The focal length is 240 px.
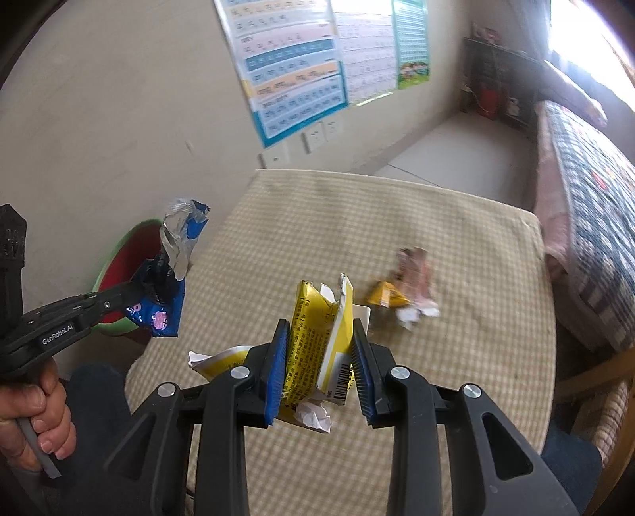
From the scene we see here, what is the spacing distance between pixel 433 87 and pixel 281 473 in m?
1.79

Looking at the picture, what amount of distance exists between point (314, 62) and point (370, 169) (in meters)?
0.62

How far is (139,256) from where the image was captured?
0.45 meters

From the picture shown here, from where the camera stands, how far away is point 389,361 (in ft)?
0.28

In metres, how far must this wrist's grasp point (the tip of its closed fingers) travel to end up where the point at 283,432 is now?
0.16

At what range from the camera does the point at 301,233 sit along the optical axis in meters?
0.35

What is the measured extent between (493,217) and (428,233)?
13.2 cm

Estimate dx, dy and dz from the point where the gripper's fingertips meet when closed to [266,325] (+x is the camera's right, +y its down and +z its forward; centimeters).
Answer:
(-6.1, 3.2, 15.0)

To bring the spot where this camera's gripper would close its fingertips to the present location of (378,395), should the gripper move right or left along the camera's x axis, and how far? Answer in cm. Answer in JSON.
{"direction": "right", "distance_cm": 1.8}

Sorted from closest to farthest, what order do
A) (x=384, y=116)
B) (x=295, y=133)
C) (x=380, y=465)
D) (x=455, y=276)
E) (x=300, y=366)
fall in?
(x=300, y=366) → (x=380, y=465) → (x=455, y=276) → (x=295, y=133) → (x=384, y=116)

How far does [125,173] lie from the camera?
15.74 inches

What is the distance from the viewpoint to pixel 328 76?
0.63m

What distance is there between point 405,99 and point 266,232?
1150 mm

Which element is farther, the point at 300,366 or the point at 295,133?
the point at 295,133

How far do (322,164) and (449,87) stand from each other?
1359 mm

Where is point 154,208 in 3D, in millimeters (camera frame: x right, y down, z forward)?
(-415, -152, 508)

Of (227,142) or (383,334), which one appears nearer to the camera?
(383,334)

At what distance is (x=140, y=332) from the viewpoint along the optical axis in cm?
31.0

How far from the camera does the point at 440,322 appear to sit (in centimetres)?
24.5

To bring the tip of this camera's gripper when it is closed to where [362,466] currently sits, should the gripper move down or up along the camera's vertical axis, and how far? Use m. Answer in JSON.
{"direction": "down", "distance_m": 0.156}

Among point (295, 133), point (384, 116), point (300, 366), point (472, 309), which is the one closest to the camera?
point (300, 366)

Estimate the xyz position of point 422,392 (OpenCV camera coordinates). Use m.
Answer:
(0.032, 0.038, 0.062)

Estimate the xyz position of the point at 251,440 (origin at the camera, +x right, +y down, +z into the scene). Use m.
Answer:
(-0.070, 0.183, 0.204)

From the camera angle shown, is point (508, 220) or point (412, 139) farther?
point (412, 139)

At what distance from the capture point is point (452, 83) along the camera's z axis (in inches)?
47.83

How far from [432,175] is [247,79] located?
0.97m

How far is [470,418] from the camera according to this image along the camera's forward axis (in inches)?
1.92
